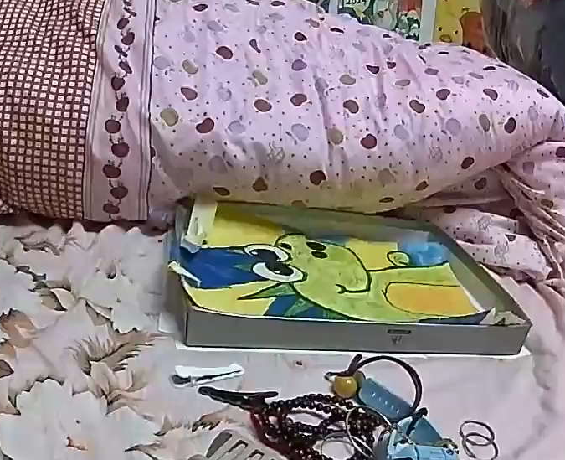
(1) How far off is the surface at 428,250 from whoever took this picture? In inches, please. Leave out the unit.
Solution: 25.2
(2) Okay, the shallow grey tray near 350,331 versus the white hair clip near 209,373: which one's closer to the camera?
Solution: white hair clip
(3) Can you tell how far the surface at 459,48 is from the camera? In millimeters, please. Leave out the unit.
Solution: 754
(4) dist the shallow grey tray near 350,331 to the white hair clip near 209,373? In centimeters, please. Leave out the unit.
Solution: 12.2
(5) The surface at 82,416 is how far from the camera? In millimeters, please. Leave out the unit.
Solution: 286
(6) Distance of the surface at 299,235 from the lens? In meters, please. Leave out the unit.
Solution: 0.627
